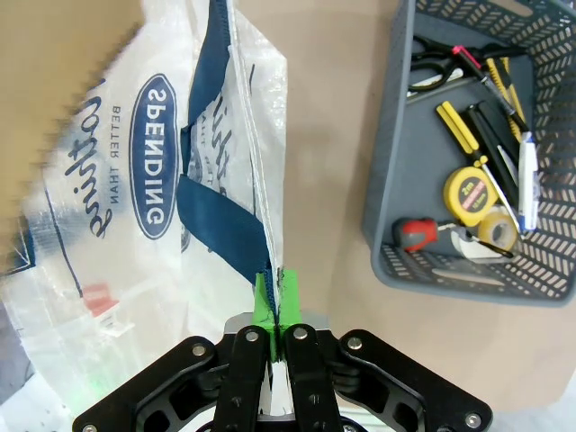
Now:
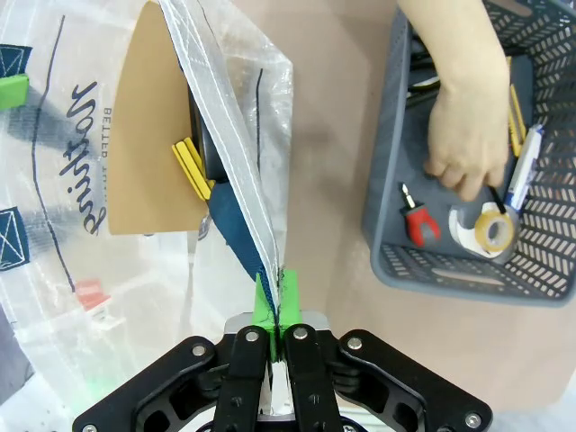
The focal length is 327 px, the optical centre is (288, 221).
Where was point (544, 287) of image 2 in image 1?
[544, 287]
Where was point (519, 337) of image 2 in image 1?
[519, 337]
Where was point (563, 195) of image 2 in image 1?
[564, 196]
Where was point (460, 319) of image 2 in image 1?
[460, 320]
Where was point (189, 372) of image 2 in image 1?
on the gripper
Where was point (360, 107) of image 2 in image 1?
[360, 107]
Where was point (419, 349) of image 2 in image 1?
[419, 350]
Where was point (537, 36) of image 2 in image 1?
[538, 36]
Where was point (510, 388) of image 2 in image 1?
[510, 388]
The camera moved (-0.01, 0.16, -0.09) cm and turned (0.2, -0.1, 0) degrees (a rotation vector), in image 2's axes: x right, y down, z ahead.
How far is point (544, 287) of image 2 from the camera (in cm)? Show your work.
Match in image 1: (544, 287)
Lens distortion: too large to triangulate
Depth by eye ~ 30.0 cm
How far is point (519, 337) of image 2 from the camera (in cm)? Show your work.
Match in image 1: (519, 337)
Lens distortion: too large to triangulate
Depth by eye ~ 38.2 cm
